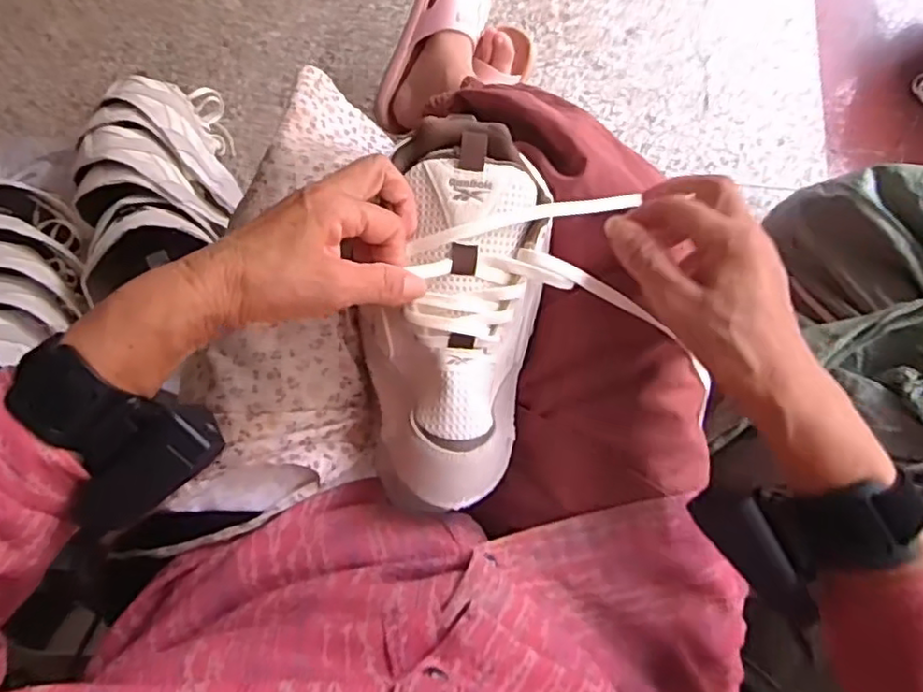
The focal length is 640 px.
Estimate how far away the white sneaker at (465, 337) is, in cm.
41.5
